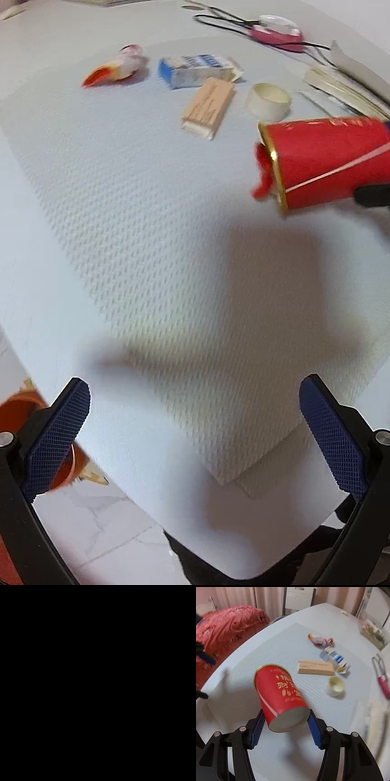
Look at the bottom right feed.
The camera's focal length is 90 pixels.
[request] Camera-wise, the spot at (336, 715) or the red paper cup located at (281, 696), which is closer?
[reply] The red paper cup located at (281, 696)
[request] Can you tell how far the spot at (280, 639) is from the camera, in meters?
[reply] About 0.263 m
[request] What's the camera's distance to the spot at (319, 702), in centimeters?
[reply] About 18.5 cm
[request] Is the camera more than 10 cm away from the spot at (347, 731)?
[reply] Yes
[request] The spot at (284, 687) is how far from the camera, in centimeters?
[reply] About 10.5 cm
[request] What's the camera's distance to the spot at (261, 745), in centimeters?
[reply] About 13.7 cm
